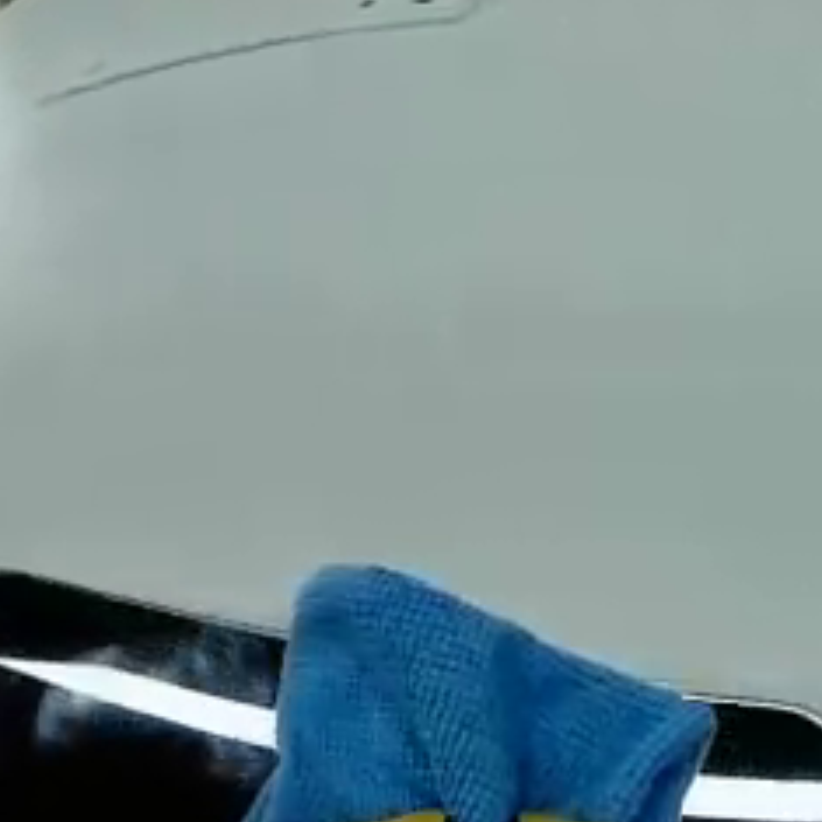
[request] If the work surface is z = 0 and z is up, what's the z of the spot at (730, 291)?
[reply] around 0.0 in
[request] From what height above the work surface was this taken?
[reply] around 5.9 in
